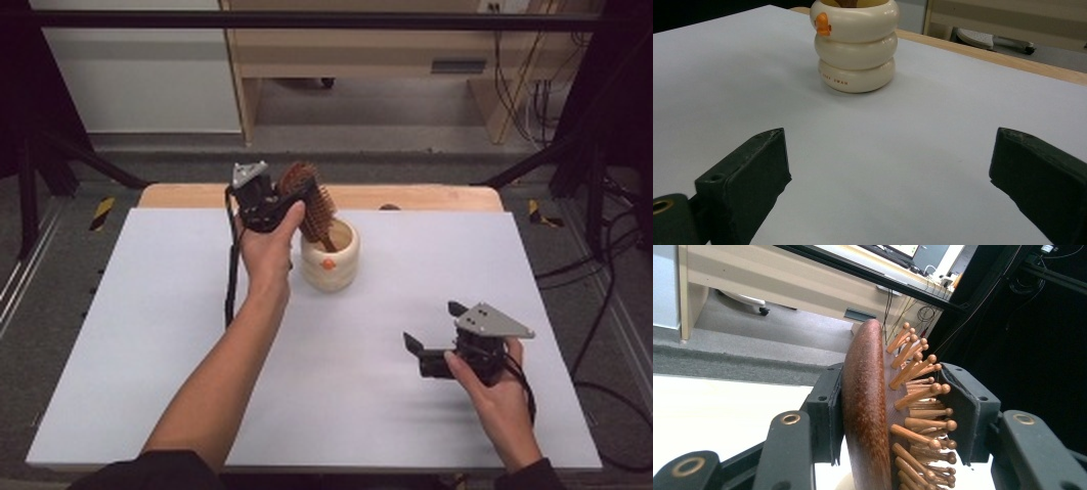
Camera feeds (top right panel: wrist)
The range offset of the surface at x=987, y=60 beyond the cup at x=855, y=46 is 14.6 cm.
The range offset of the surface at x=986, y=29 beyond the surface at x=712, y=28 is 79.6 cm.
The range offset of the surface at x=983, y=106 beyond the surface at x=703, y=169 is 6.8 cm.
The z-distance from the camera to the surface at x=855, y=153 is 21.0 cm.
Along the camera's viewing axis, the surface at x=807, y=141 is 22.2 cm out.
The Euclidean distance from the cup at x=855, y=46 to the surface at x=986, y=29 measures 130.9 cm.
